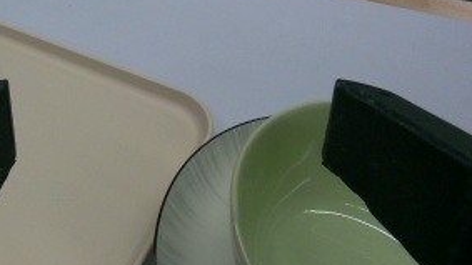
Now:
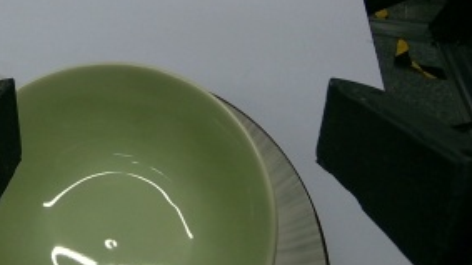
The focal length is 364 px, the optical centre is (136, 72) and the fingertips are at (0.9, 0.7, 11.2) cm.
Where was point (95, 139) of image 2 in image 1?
[321, 174]
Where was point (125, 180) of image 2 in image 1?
[339, 221]
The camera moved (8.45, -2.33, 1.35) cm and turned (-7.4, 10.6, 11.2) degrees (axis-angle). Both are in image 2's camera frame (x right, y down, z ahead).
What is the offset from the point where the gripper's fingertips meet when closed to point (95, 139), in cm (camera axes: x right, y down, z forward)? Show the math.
Same point in image 1: (321, 174)
Lens distortion: small
Without the rotation = (321, 174) rotated by (7.4, -10.6, -11.2) degrees = (250, 92)
Disparity in x = 250 − 95 = 155 px
Pixels from centre = 250 − 136 = 114 px
Depth = (focal length × move right − pixels from centre × move ahead) / disparity = (364 × 8.45 − 114 × 1.35) / 155 = (3075.8 − 153.9) / 155 = 2921.9 / 155 = 18.9 cm
Right of the camera = (x − centre x) × depth / focal length = (95 − 136) × 18.9 / 364 = -2.1 cm
Down from the camera = (y − centre y) × depth / focal length = (139 − 72) × 18.9 / 364 = 3.5 cm
From the fingertips = (right, down, depth) − fingertips = (-2.1, 3.5, 18.9) − (0.9, 0.7, 11.2) = (-3.0, 2.8, 7.7) cm
Is that point where the fingertips would close? no
